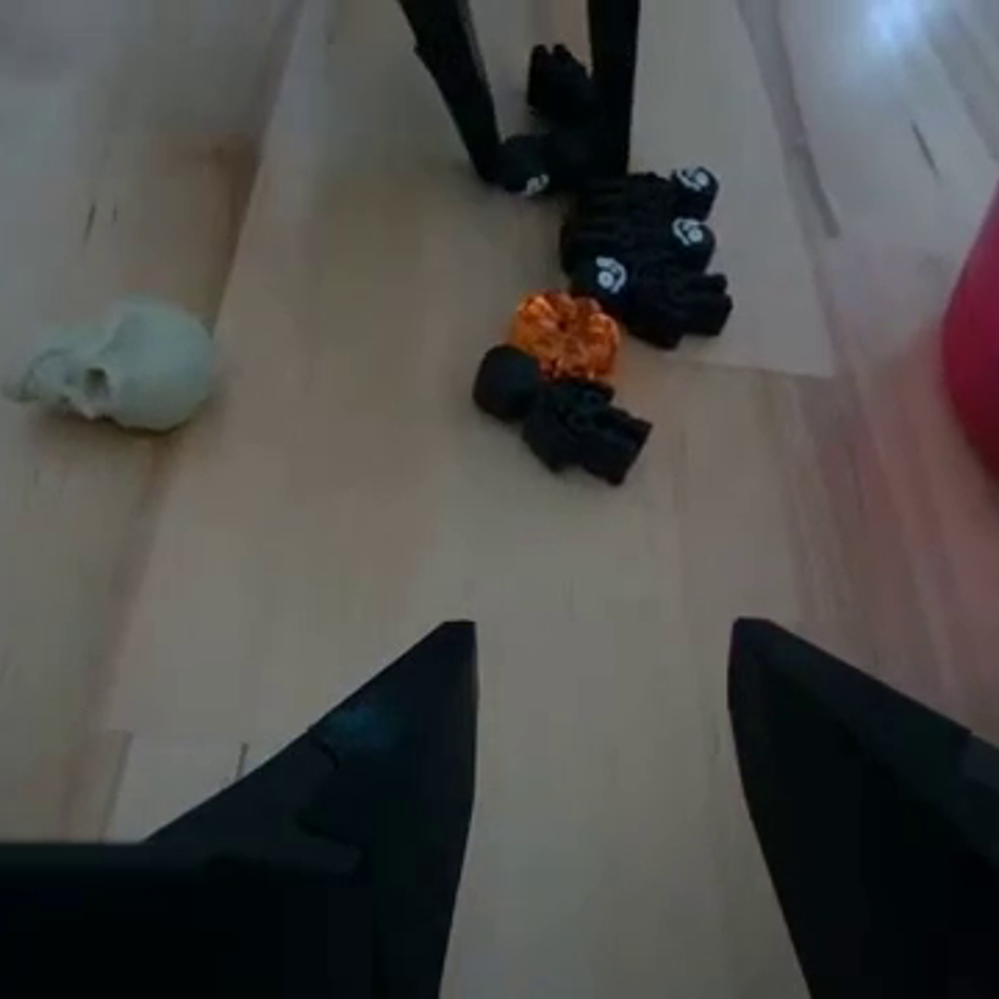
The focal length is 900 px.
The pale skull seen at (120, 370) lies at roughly 15.1cm from the camera.
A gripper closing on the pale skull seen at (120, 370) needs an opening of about 2.8cm.
